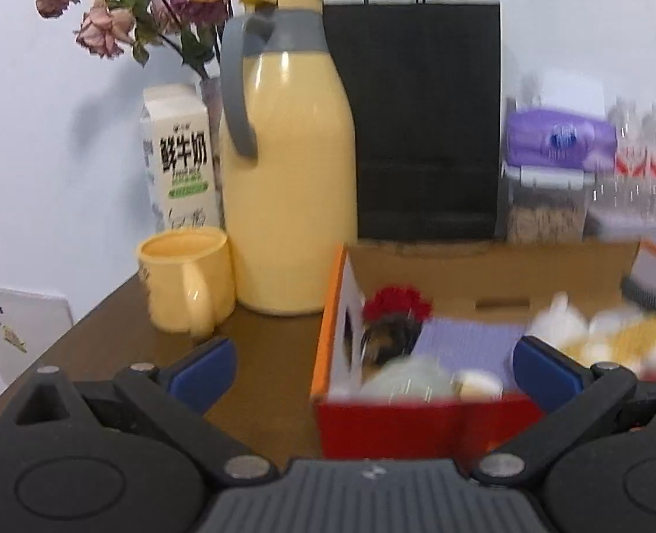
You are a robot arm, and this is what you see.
the plush toy located at (630, 339) / the spot at (387, 264) distance: 9.5 inches.
the plush toy located at (630, 339) depth from viewpoint: 8.2 inches.
nearest pick (the spot at (224, 152), the spot at (629, 327)): The spot at (629, 327).
the spot at (388, 374) depth from viewpoint: 9.8 inches.
estimated 3D distance, the spot at (388, 374) to the spot at (151, 396): 7.0 inches.
